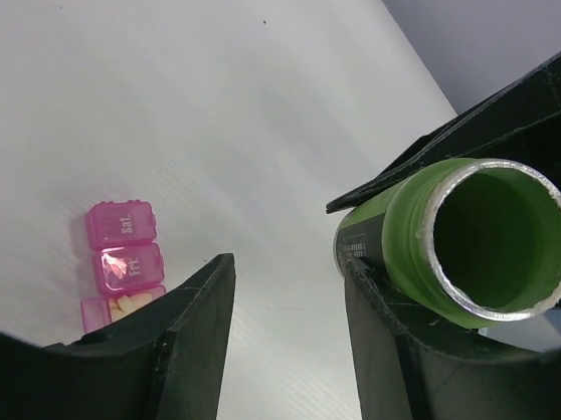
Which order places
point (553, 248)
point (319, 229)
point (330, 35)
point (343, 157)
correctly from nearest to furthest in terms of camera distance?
point (553, 248) < point (319, 229) < point (343, 157) < point (330, 35)

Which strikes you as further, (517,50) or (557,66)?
(517,50)

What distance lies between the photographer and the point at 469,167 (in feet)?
0.334

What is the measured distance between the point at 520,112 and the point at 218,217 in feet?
0.755

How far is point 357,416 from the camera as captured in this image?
367 millimetres

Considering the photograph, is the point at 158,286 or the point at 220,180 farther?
the point at 220,180

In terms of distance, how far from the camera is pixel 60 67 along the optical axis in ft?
0.899

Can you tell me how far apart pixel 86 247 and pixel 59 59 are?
134 mm

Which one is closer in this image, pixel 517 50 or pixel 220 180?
pixel 220 180

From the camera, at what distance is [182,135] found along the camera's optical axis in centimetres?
32.2

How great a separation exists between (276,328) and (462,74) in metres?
0.576

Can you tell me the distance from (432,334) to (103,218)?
22.0cm

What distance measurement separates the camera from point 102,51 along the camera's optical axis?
296 mm

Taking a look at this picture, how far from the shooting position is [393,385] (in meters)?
0.078

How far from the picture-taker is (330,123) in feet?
1.457

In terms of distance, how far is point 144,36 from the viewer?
12.67 inches

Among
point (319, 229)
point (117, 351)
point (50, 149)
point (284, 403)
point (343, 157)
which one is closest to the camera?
point (117, 351)

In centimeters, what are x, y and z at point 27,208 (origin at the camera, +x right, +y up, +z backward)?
(-15.5, 0.1, -24.1)

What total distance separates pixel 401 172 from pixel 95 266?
0.637ft

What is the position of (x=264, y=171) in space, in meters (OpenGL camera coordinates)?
(-0.014, 0.036, -0.367)

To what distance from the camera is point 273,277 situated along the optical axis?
1.132ft

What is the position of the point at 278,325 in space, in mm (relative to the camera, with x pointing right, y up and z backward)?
(-1, -99, -336)

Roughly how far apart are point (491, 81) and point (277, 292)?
1.853 ft
